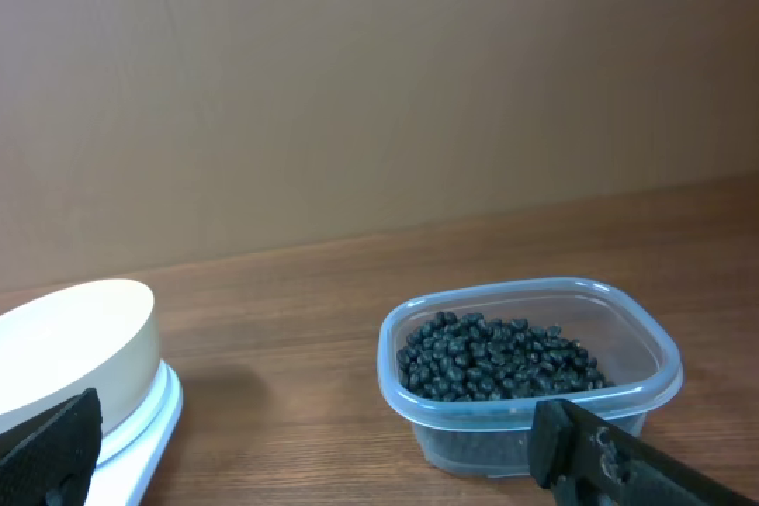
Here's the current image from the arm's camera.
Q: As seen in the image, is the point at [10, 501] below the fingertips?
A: Yes.
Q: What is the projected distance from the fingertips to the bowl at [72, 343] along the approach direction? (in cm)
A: Roughly 26.1 cm.
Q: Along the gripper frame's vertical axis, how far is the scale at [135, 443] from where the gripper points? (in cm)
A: It's 18.8 cm down in the gripper's frame.
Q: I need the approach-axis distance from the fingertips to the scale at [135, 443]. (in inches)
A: 6.5 in.
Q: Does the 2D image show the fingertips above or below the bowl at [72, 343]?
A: In the 2D image, the fingertips are below the bowl at [72, 343].
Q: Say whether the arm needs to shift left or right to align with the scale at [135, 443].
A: Left for the scale at [135, 443].
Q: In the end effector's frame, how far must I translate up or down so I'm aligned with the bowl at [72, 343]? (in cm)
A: You'd move 17.1 cm down.
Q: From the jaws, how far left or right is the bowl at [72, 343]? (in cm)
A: That's 22.5 cm left.
